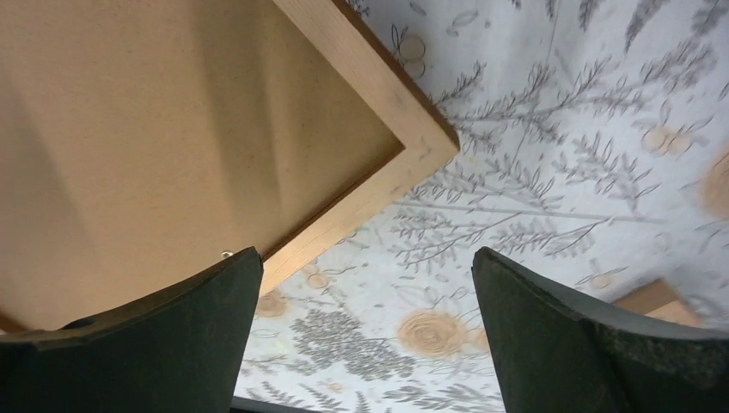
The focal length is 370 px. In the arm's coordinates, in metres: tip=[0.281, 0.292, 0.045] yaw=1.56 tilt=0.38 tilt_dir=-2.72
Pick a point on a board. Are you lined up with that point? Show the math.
Board: at (221, 125)
Where the gripper would land: (380, 205)
Offset right in the picture ≈ -0.068 m
Offset up in the picture ≈ 0.042 m
Picture right, in the arm's axes = (cos(yaw), sin(yaw)) = (cos(1.56), sin(1.56)) = (0.011, 1.000)
Picture up, in the arm's axes = (-sin(yaw), cos(yaw)) = (-1.000, 0.011)
Move = offset right × picture right + offset up × picture up = -0.068 × (0.011, 1.000) + 0.042 × (-1.000, 0.011) = (-0.043, -0.068) m
Target = tip + move = (0.281, 0.292) + (-0.043, -0.068) = (0.238, 0.224) m
Length of the move = √((-0.043)² + (-0.068)²) = 0.080 m
Lined up (within 0.02 m)? 0.080 ≥ 0.02, so no
